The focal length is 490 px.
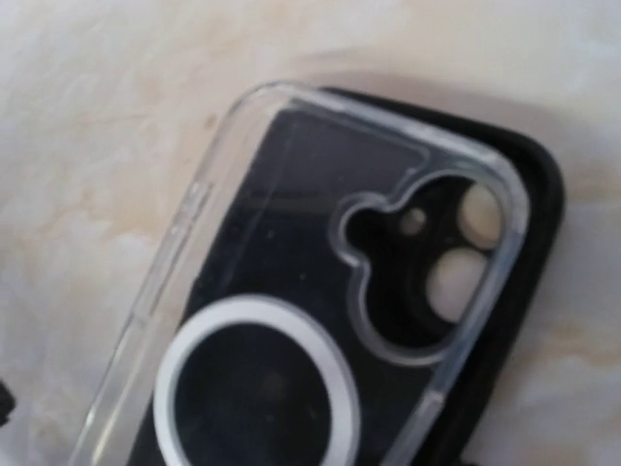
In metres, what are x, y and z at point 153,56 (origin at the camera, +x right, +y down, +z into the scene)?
(-0.058, -0.067, 0.178)

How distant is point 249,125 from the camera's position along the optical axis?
0.478 feet

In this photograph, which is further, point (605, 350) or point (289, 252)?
point (289, 252)

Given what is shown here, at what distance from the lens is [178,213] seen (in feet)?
0.505

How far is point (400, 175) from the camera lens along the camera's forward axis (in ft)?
0.352

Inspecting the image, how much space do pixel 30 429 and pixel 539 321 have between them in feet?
0.608

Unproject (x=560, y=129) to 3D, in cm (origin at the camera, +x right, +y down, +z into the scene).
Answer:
(5.7, -2.3, 10.3)

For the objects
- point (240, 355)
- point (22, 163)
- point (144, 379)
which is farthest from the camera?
point (22, 163)

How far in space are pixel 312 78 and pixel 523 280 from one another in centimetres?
8.1

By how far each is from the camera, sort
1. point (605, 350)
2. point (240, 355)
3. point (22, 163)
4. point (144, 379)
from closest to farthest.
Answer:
point (605, 350) < point (240, 355) < point (144, 379) < point (22, 163)

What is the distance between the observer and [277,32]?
0.149 meters

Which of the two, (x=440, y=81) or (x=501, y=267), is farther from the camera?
(x=440, y=81)

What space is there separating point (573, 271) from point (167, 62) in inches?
5.89

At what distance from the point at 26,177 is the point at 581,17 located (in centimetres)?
22.2

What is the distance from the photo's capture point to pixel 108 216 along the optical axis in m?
0.172

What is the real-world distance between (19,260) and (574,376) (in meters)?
0.210

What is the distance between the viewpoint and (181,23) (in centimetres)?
17.4

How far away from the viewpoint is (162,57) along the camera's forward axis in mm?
175

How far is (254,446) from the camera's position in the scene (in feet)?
0.355

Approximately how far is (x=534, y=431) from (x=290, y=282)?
62mm

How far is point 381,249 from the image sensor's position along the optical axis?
0.352ft

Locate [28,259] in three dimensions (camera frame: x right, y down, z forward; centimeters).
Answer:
(-11.8, 1.1, 19.4)
